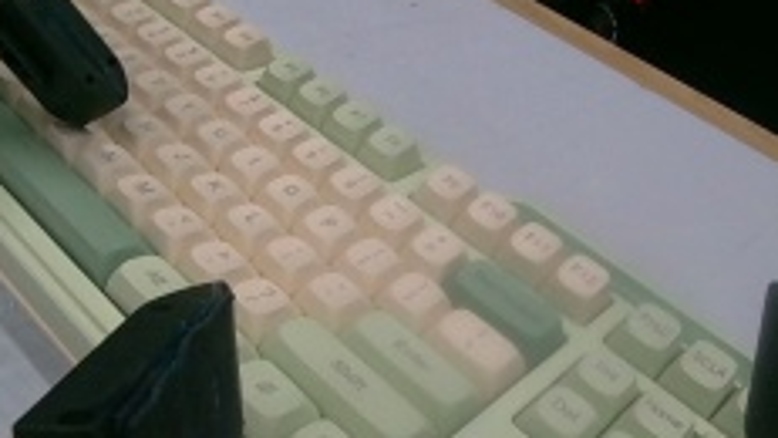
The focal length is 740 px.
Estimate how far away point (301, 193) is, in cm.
23.5
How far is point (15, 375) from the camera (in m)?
0.195
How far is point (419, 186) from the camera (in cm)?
25.2
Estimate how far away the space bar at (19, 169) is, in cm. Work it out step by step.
Physical size ≈ 1.6 cm
Opposite edges: (5, 184), (43, 146)
Apparent size = √((43 - 5)² + (184 - 146)²) = 54 px
Depth = focal length · physical size / apparent size = 740 · 1.6 / 54 = 21.9 cm
